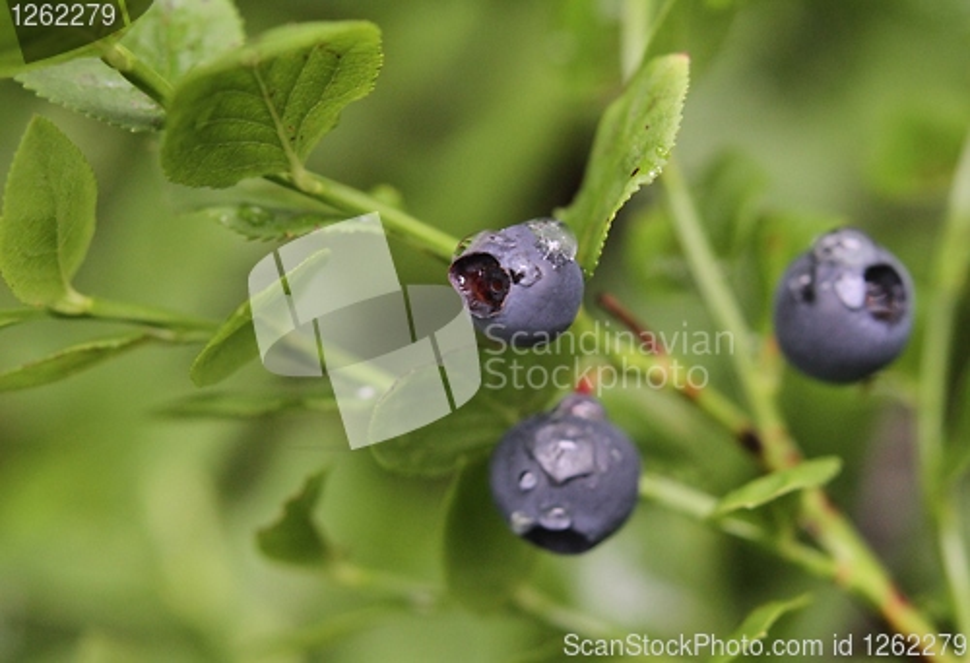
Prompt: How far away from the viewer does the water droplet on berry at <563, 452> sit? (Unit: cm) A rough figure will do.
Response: 9 cm

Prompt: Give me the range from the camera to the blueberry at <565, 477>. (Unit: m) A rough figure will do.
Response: 0.09 m

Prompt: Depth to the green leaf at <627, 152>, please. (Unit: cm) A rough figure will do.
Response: 8 cm

